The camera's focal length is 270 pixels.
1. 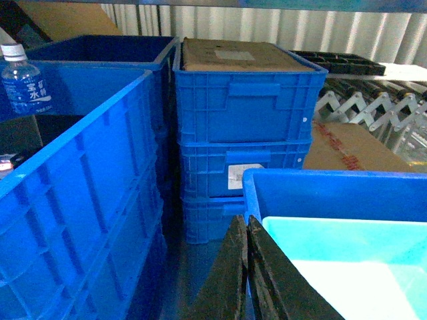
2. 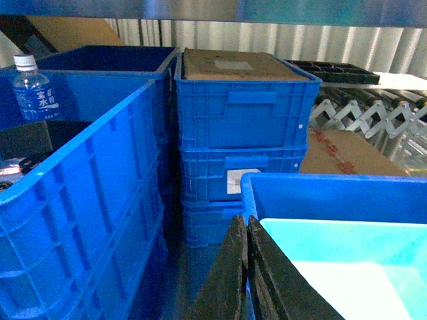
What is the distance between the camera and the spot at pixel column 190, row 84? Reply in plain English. Roughly 550 mm.
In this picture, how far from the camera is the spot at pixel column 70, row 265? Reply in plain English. The camera is 276 mm from the spot at pixel column 70, row 265.
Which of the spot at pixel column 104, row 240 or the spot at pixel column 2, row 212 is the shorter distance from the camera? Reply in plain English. the spot at pixel column 2, row 212
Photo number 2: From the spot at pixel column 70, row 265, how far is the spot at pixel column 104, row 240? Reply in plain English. It's about 83 mm.
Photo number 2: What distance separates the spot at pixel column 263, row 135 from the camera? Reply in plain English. I'd estimate 626 mm.
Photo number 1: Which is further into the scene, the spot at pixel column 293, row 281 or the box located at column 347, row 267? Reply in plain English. The box located at column 347, row 267, it's more distant.
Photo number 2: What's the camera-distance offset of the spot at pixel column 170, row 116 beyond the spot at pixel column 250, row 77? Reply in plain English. Just about 113 mm.
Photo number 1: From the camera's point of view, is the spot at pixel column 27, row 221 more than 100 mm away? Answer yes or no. Yes.
